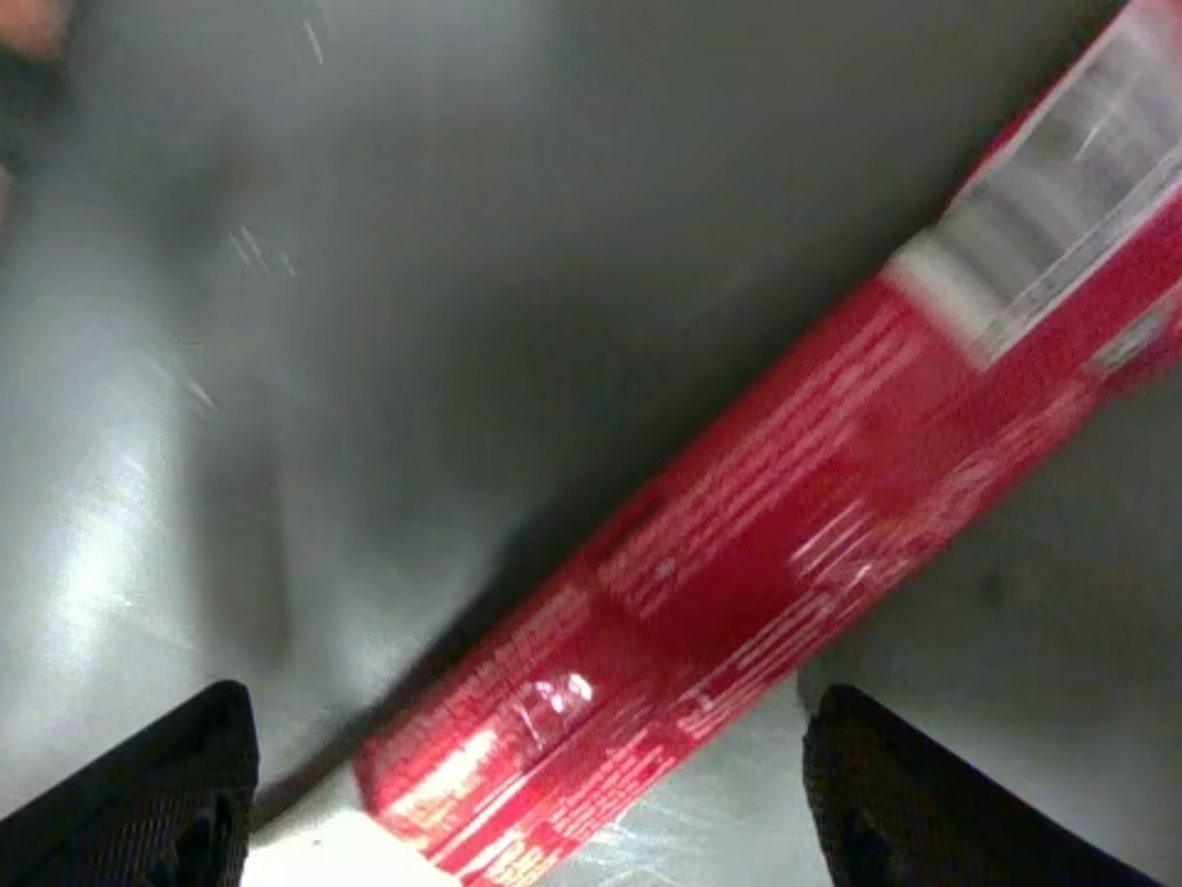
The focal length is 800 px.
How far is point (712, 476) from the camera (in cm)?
8.9
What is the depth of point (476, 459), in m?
0.10
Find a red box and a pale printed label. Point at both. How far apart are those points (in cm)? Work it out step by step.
Red box: pixel (791, 494), depth ≈ 8.8 cm
Pale printed label: pixel (1077, 151), depth ≈ 8.0 cm
Offset in the image plane ≈ 4.4 cm
Depth offset = 8.8 - 8.0 = 0.8 cm
Straight-line distance = sqrt(offset in the image plane^2 + depth offset^2) = sqrt(4.4^2 + 0.8^2) = 4.5 cm
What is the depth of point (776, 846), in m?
0.11
